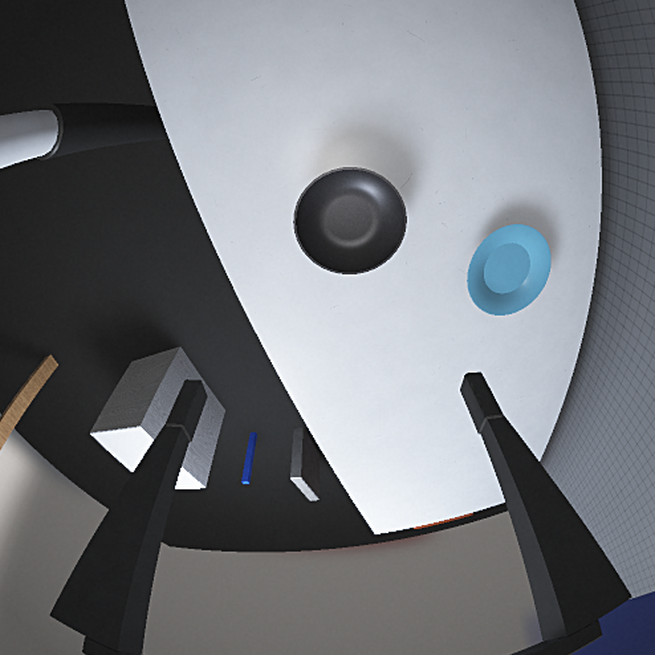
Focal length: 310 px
**gripper axis vs the bowl at 350,220: inside 10 millimeters? Reply YES or NO.**
NO

**Give the straight-line distance between the plate at 508,269 and the tool tip.**
431 millimeters

**In which direction and by how much should the end effector translate sideways to align with the spot at pixel 198,130?**
166 millimeters to the left

